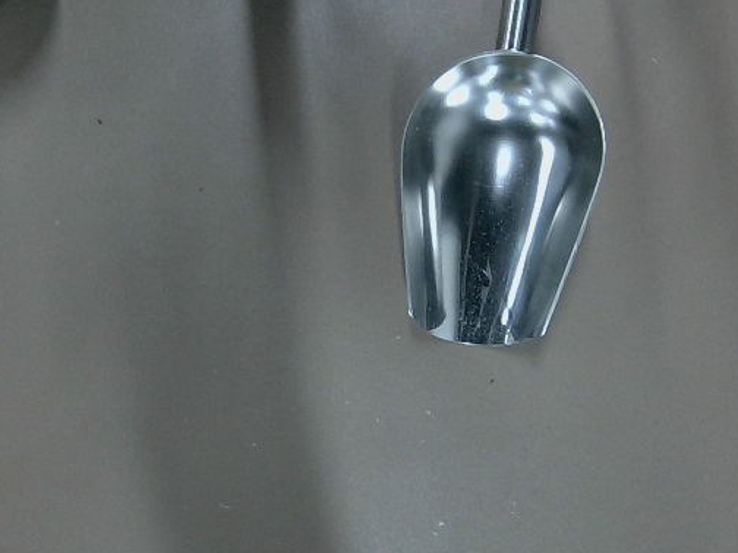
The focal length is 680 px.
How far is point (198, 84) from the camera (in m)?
0.365
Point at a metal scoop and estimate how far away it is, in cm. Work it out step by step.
Pixel: (502, 136)
Endpoints: (407, 123), (601, 123)
Span in the image = 601 - 407 = 194 px
True span ~ 9.3 cm
Depth = focal length * true span / span in the image = 680 * 9.3 / 194 = 32.6 cm
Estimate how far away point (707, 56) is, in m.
0.366
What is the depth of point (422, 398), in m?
0.362
